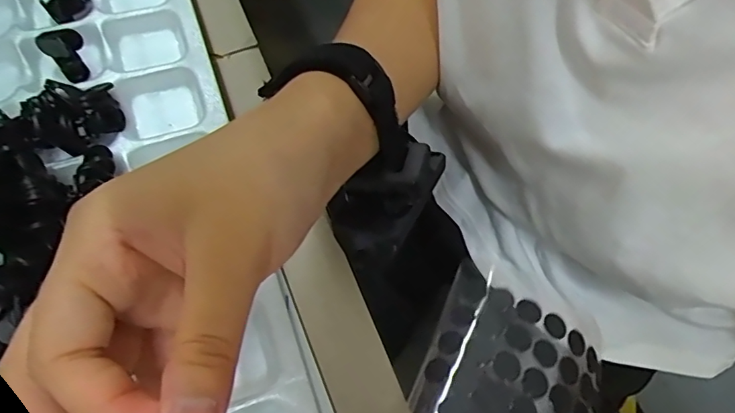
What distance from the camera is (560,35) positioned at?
0.590 ft

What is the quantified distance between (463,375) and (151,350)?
0.11 m

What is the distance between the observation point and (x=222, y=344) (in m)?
0.12

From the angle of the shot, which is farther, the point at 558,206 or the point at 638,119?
the point at 558,206

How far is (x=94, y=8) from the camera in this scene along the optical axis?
275 mm

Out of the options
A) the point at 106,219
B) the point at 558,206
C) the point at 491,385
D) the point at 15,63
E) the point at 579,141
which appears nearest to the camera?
the point at 106,219

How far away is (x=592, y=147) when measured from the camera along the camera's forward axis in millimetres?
194

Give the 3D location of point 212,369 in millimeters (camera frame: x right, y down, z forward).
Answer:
(-38, 40, 121)

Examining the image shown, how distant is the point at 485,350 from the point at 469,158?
155 mm

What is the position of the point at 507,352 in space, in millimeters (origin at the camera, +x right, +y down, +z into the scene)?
(51, 53, 178)

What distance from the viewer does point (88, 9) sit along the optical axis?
0.28 metres

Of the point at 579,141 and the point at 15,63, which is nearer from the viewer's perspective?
the point at 579,141

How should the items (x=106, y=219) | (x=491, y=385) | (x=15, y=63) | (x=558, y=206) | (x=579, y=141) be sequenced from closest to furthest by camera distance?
(x=106, y=219) → (x=491, y=385) → (x=579, y=141) → (x=558, y=206) → (x=15, y=63)

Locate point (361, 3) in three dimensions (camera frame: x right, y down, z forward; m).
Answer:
(-0.004, -0.116, 0.282)

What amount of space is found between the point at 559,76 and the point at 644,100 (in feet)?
0.11

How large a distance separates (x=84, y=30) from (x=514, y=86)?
231mm

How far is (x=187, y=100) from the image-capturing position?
263 mm

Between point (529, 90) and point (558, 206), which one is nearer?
point (529, 90)

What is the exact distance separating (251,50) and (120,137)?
4.25 inches

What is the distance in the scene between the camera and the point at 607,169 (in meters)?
0.19

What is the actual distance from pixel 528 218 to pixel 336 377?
5.38 inches

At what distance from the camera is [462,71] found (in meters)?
0.25

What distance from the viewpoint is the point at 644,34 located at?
0.15 m
